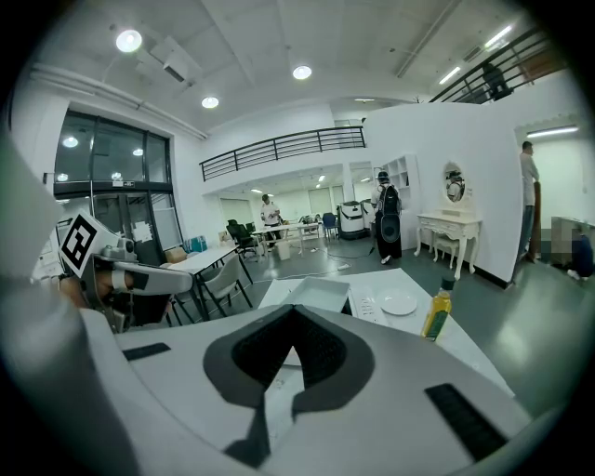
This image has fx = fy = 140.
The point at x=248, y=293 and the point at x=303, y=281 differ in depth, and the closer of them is the point at x=303, y=281.
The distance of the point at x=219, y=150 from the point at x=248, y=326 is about 585 cm.
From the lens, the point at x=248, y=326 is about 7 cm away.
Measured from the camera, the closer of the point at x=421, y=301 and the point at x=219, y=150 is the point at x=421, y=301.
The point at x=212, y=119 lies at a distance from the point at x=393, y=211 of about 585 cm.
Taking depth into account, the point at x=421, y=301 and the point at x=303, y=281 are 46 cm apart.
